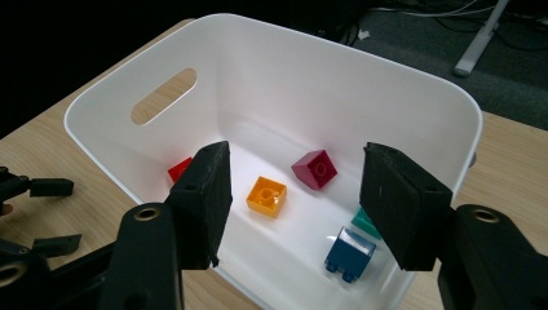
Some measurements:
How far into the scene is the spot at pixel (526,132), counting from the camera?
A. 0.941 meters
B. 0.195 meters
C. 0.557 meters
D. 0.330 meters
D
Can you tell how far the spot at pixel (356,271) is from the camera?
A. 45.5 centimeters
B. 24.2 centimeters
B
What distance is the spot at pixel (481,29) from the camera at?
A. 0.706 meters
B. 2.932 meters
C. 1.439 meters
C
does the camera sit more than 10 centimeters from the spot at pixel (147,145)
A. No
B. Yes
B
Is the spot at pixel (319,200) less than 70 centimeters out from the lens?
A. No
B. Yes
B
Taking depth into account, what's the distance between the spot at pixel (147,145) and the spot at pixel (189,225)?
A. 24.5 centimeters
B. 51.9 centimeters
A
